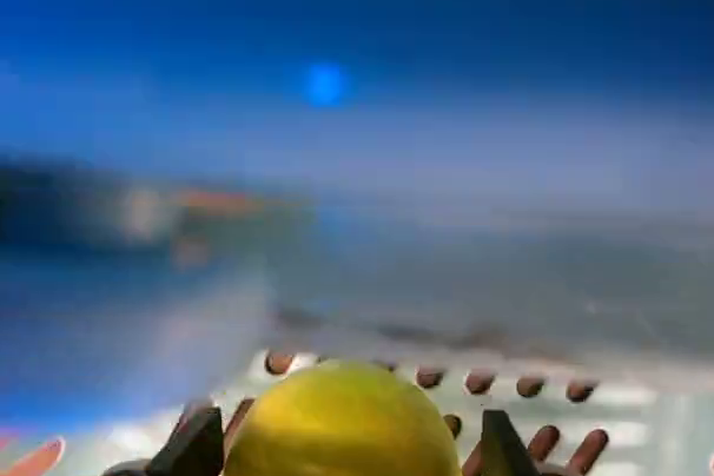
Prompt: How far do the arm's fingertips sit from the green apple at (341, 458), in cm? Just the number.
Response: 3

